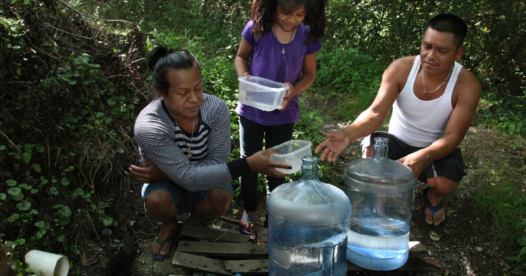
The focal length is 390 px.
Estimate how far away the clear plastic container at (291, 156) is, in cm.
237.2
